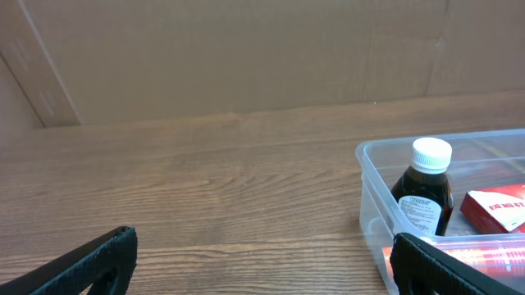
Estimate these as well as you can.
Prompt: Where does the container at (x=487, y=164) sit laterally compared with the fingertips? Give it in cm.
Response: 24.8 cm right

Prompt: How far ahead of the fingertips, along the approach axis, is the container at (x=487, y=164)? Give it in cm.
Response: 18.4 cm

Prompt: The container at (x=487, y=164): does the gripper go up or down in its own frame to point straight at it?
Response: Down

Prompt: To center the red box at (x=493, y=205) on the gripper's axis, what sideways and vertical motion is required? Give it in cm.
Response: 23.6 cm right / 9.9 cm down

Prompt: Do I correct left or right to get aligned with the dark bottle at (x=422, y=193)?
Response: Right

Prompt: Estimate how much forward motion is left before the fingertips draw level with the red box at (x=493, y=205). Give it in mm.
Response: 147 mm

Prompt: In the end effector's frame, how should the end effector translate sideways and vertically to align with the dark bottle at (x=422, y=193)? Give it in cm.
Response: 14.0 cm right / 6.6 cm down

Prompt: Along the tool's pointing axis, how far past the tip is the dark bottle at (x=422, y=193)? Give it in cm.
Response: 12.2 cm

